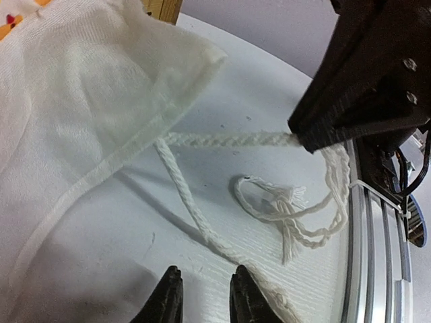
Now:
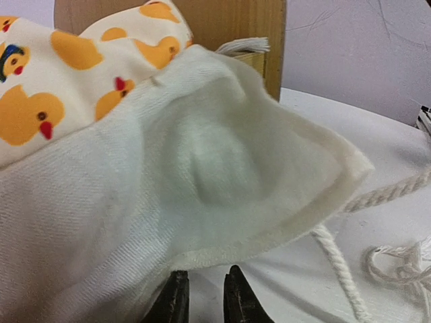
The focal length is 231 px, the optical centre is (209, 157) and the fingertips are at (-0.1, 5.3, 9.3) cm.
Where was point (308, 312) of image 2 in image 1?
[168, 220]
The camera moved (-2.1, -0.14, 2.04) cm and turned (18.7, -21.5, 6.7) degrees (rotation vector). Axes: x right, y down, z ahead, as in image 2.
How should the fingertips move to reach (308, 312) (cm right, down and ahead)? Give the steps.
Match in image 1: (168, 220)
Lens distortion: too large to triangulate
Estimated depth ≈ 9.2 cm
Right of the camera ≈ 5.0 cm
Down from the camera ≈ 7.9 cm
From the fingertips = (right, down, depth) - fingertips = (5.0, 7.9, 9.2) - (-0.1, 5.3, 9.3) = (5.1, 2.6, -0.1) cm
Between the fingers? no
